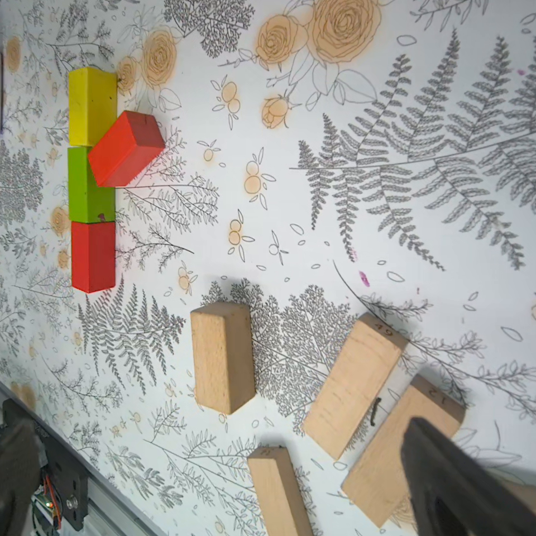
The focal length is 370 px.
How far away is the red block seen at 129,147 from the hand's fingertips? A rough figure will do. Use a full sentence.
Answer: From the fingertips, the distance to the red block seen at 129,147 comes to 22 centimeters.
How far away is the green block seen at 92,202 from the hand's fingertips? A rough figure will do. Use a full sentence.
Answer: From the fingertips, the distance to the green block seen at 92,202 comes to 26 centimeters.
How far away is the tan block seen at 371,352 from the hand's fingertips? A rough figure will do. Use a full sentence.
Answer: From the fingertips, the distance to the tan block seen at 371,352 comes to 12 centimeters.
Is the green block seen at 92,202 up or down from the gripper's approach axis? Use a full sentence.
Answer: To aim directly at the green block seen at 92,202, the end effector must shift, in its own frame, down.
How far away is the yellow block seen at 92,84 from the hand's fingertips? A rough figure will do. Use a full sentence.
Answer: From the fingertips, the distance to the yellow block seen at 92,84 comes to 29 centimeters.
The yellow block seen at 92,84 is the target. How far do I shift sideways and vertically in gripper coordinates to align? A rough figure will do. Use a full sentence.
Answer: The in-plane displacement from the gripper axis to the yellow block seen at 92,84 amounts to 10 centimeters to the left and 5 centimeters up.
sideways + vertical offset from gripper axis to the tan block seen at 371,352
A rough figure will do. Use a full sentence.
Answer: To center the tan block seen at 371,352 on the tool axis, the gripper moves 8 centimeters to the right and 5 centimeters down.
